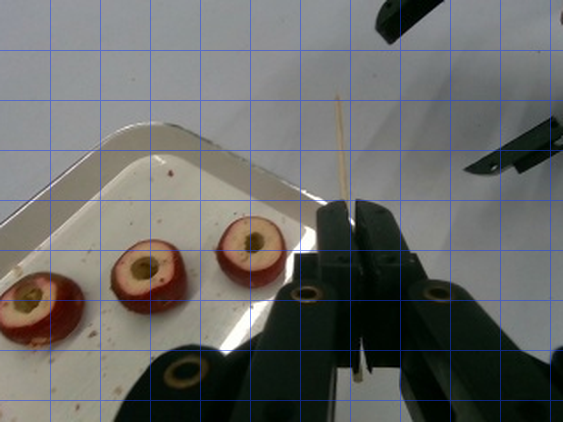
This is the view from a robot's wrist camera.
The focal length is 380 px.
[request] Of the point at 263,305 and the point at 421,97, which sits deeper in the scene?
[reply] That would be the point at 421,97.
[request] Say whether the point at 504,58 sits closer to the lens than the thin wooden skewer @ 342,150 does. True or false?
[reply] false
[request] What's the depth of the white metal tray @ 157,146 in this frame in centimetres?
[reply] Looks like 21.4 centimeters.
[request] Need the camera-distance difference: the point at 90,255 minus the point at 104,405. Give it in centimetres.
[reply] It's 3.3 centimeters farther away.
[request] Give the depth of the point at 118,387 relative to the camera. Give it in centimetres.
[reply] Approximately 15.4 centimeters.
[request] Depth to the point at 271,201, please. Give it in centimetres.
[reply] Estimated at 19.8 centimeters.
